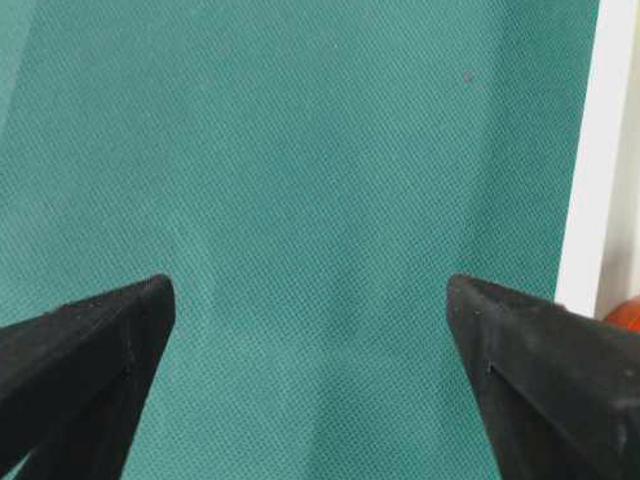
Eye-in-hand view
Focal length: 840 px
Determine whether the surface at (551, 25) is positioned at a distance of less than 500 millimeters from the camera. Yes
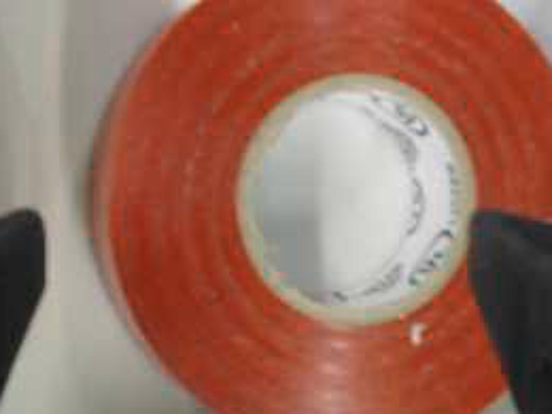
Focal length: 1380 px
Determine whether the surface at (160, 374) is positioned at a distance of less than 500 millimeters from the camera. Yes
